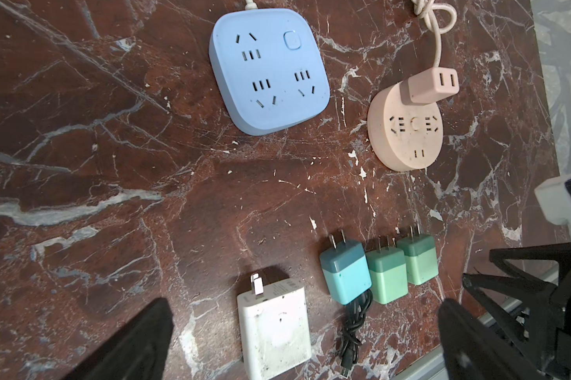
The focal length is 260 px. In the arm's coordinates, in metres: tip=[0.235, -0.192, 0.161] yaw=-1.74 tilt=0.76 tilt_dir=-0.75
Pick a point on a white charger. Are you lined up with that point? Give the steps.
White charger: pixel (274, 333)
Going straight down, the gripper lands at: (222, 253)
Offset right in the picture ≈ 0.037 m
Offset up in the picture ≈ -0.057 m
Picture right, in the arm's axes = (cos(yaw), sin(yaw)) = (cos(-1.74), sin(-1.74)) = (-0.168, -0.986)
Picture up, in the arm's axes = (-sin(yaw), cos(yaw)) = (0.986, -0.168)
Move = offset right * picture right + offset up * picture up = 0.037 * (-0.168, -0.986) + (-0.057) * (0.986, -0.168) = (-0.062, -0.027) m
Target = tip + move = (0.235, -0.192) + (-0.062, -0.027) = (0.173, -0.219) m
Length of the move = sqrt((-0.062)^2 + (-0.027)^2) = 0.068 m
Lined up (within 0.02 m)? 0.068 >= 0.02, so no
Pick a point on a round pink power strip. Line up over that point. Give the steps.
Round pink power strip: pixel (406, 135)
Going straight down, the gripper lands at: (222, 253)
Offset right in the picture ≈ 0.195 m
Offset up in the picture ≈ 0.113 m
Picture right, in the arm's axes = (cos(yaw), sin(yaw)) = (cos(-1.74), sin(-1.74)) = (-0.168, -0.986)
Picture up, in the arm's axes = (-sin(yaw), cos(yaw)) = (0.986, -0.168)
Move = offset right * picture right + offset up * picture up = 0.195 * (-0.168, -0.986) + 0.113 * (0.986, -0.168) = (0.079, -0.211) m
Target = tip + move = (0.235, -0.192) + (0.079, -0.211) = (0.314, -0.403) m
Length of the move = sqrt(0.079^2 + (-0.211)^2) = 0.225 m
Lined up before moving (within 0.02 m)? 0.225 >= 0.02, so no
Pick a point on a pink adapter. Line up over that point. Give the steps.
Pink adapter: pixel (428, 86)
Going straight down, the gripper lands at: (222, 253)
Offset right in the picture ≈ 0.186 m
Offset up in the picture ≈ 0.152 m
Picture right, in the arm's axes = (cos(yaw), sin(yaw)) = (cos(-1.74), sin(-1.74)) = (-0.168, -0.986)
Picture up, in the arm's axes = (-sin(yaw), cos(yaw)) = (0.986, -0.168)
Move = offset right * picture right + offset up * picture up = 0.186 * (-0.168, -0.986) + 0.152 * (0.986, -0.168) = (0.119, -0.209) m
Target = tip + move = (0.235, -0.192) + (0.119, -0.209) = (0.354, -0.401) m
Length of the move = sqrt(0.119^2 + (-0.209)^2) = 0.241 m
Lined up before moving (within 0.02 m)? 0.241 >= 0.02, so no
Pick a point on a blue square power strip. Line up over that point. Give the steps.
Blue square power strip: pixel (267, 70)
Going straight down, the gripper lands at: (222, 253)
Offset right in the picture ≈ 0.024 m
Offset up in the picture ≈ 0.148 m
Picture right, in the arm's axes = (cos(yaw), sin(yaw)) = (cos(-1.74), sin(-1.74)) = (-0.168, -0.986)
Picture up, in the arm's axes = (-sin(yaw), cos(yaw)) = (0.986, -0.168)
Move = offset right * picture right + offset up * picture up = 0.024 * (-0.168, -0.986) + 0.148 * (0.986, -0.168) = (0.142, -0.049) m
Target = tip + move = (0.235, -0.192) + (0.142, -0.049) = (0.377, -0.241) m
Length of the move = sqrt(0.142^2 + (-0.049)^2) = 0.150 m
Lined up before moving (within 0.02 m)? 0.150 >= 0.02, so no
